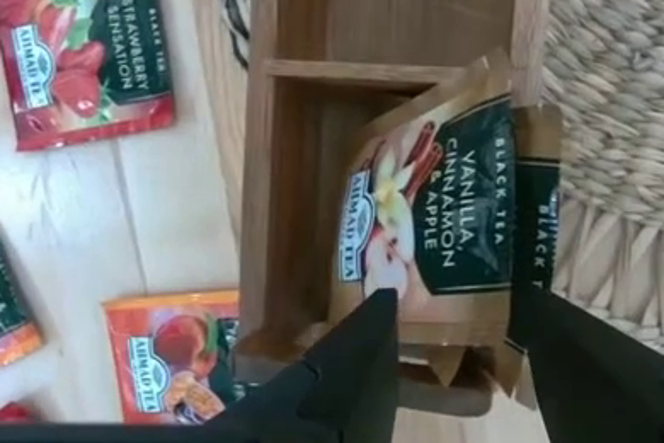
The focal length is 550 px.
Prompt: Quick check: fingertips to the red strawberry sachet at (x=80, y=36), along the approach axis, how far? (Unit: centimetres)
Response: Around 13.2 cm forward.

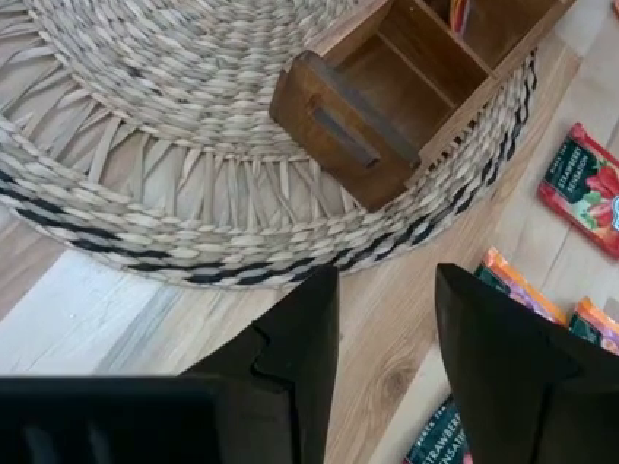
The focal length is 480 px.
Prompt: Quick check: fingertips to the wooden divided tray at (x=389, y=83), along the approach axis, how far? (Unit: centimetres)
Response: Around 17.8 cm forward.

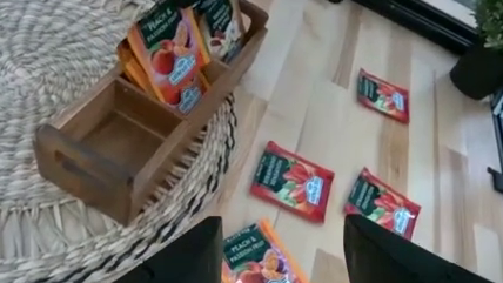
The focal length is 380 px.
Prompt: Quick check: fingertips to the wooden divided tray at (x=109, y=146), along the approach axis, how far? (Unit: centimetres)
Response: Around 20.2 cm forward.

